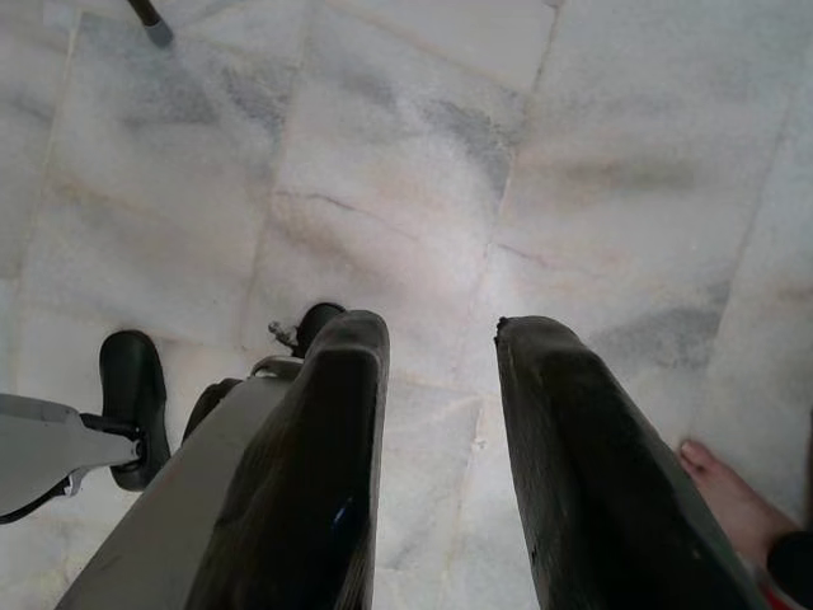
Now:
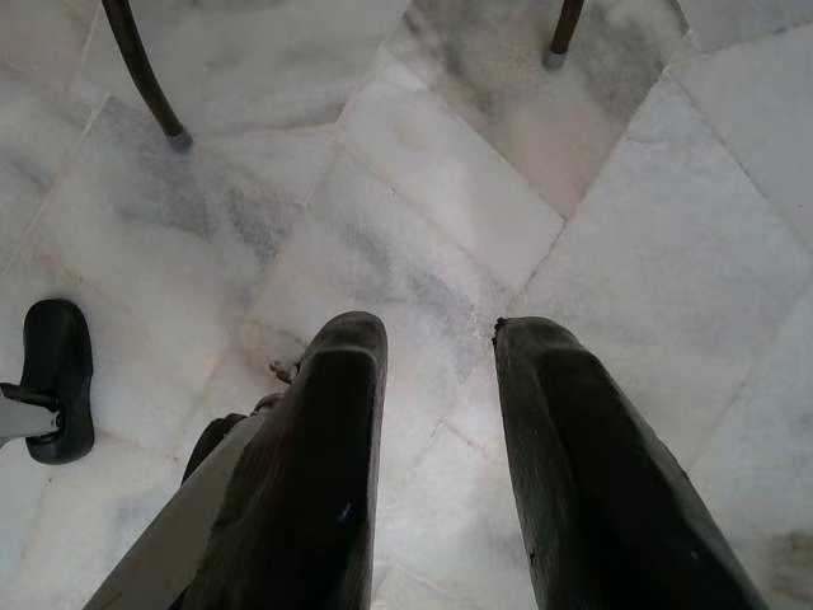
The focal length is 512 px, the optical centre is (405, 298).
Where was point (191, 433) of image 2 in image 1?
[252, 320]
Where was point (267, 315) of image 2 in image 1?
[292, 183]
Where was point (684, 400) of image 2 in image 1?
[726, 158]
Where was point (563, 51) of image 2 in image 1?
out of view
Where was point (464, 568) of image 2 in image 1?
hidden
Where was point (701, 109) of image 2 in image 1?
out of view
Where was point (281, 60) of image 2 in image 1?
out of view
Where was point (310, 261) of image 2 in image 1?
[318, 118]
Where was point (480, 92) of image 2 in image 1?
out of view
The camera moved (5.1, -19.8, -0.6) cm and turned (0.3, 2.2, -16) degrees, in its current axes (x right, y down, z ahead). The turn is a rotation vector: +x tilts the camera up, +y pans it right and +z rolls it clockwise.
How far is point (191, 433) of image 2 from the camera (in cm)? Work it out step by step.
Same point in image 1: (252, 320)
Lens distortion: small
Without the rotation = (252, 320) rotated by (-0.3, -2.2, 16) degrees = (230, 277)
Parallax in y = 277 - 433 = -156 px
Pixels from centre = 277 - 298 = -21 px
Depth = (focal length × move down - pixels from centre × move ahead) / parallax = (512 × (-19.8) - (-21) × (-0.6)) / (-156) = (-10137.6 - 12.6) / (-156) = -10150.2 / (-156) = 65.1 cm
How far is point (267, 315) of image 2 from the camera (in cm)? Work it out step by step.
Same point in image 1: (292, 183)
Lens distortion: small
Without the rotation = (292, 183) rotated by (-0.3, -2.2, 16) degrees = (308, 155)
Parallax in y = 155 - 315 = -160 px
Pixels from centre = 155 - 298 = -143 px
Depth = (focal length × move down - pixels from centre × move ahead) / parallax = (512 × (-19.8) - (-143) × (-0.6)) / (-160) = (-10137.6 - 85.8) / (-160) = -10223.4 / (-160) = 63.9 cm
